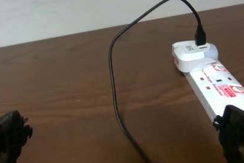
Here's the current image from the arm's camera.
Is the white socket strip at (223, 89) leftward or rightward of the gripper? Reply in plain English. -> In this image, the white socket strip at (223, 89) sits on the gripper's right.
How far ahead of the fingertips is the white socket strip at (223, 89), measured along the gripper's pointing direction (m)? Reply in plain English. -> Measured along the approach axis, the fingertips are short of the white socket strip at (223, 89) by 0.168 m.
